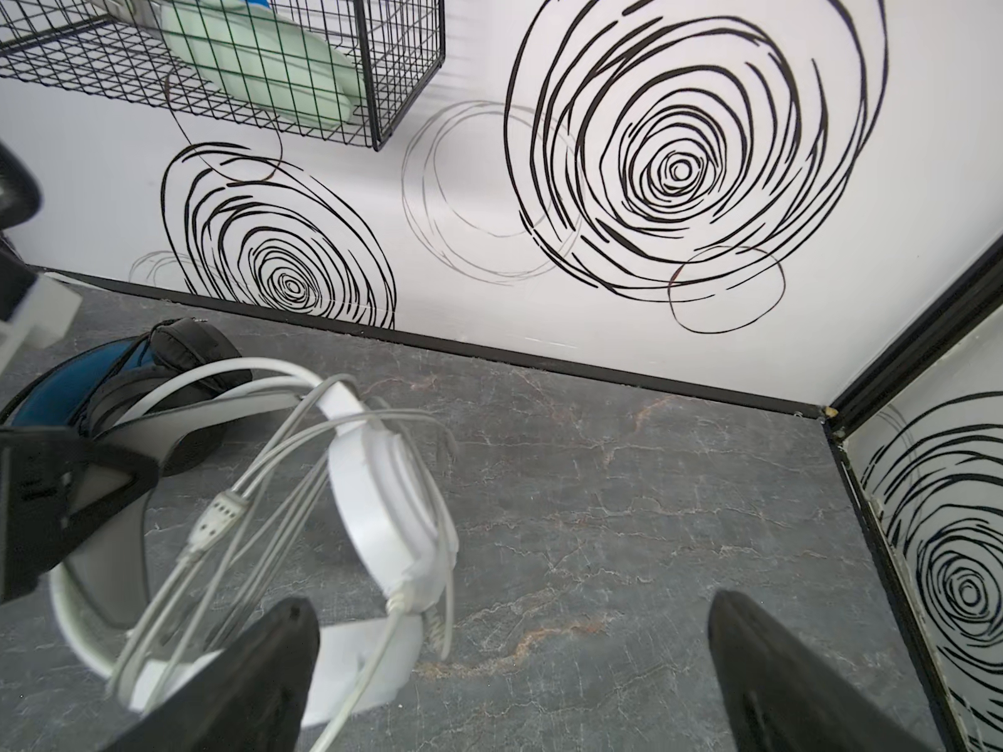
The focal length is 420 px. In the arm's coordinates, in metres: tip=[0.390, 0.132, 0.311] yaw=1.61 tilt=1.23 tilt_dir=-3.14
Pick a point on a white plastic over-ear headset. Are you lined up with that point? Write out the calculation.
White plastic over-ear headset: at (397, 521)
Going straight down, the gripper lands at: (475, 742)
Offset right in the picture ≈ -0.044 m
Offset up in the picture ≈ 0.059 m
Picture right, in the arm's axes = (cos(yaw), sin(yaw)) = (cos(1.61), sin(1.61)) = (-0.039, 0.999)
Picture up, in the arm's axes = (-sin(yaw), cos(yaw)) = (-0.999, -0.039)
Move = offset right * picture right + offset up * picture up = -0.044 * (-0.039, 0.999) + 0.059 * (-0.999, -0.039) = (-0.057, -0.046) m
Target = tip + move = (0.390, 0.132) + (-0.057, -0.046) = (0.333, 0.086) m
Length of the move = sqrt((-0.057)^2 + (-0.046)^2) = 0.073 m
Lined up (within 0.02 m)? 0.073 >= 0.02, so no
